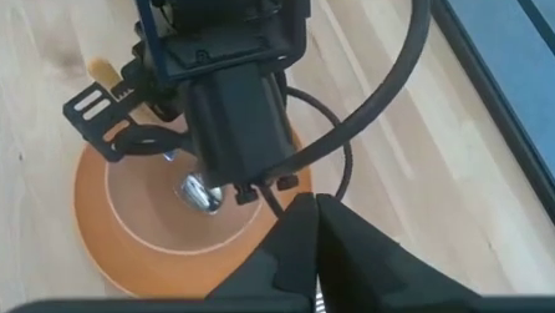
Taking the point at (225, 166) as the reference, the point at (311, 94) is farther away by 30.3 cm.
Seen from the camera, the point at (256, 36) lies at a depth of 19.9 cm.
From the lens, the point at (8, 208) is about 41.7 cm away.
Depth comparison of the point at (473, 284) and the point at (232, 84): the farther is the point at (473, 284).
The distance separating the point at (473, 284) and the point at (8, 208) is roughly 51.9 cm.
